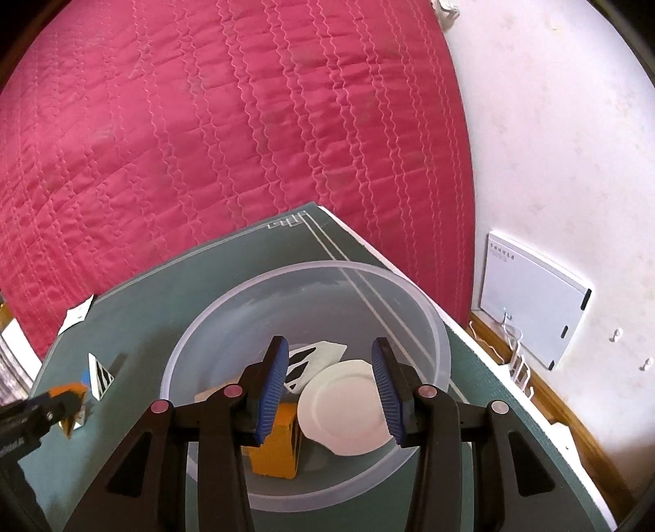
<question>Give the depth of the spot at column 496, row 164 relative to the camera.</question>
<answer>Roughly 21.7 in</answer>
<question>Distance of the bowl at pixel column 434, row 323 from the lens?</question>
<answer>Roughly 6.4 in</answer>
<question>How long would a straight line from the spot at column 496, row 164 to the white disc at pixel column 345, row 415 be?</question>
<answer>Roughly 29.4 in</answer>
<question>how far away is the white disc at pixel column 345, row 415 from the camera in this shot</question>
<answer>Roughly 5.2 in</answer>
<question>Compute the depth of the spot at column 334, row 479 in camera coordinates.</question>
<answer>Roughly 4.5 in</answer>
<question>Distance from camera: which is greater, the spot at column 189, row 331 or the spot at column 128, row 173?</question>
<answer>The spot at column 128, row 173</answer>
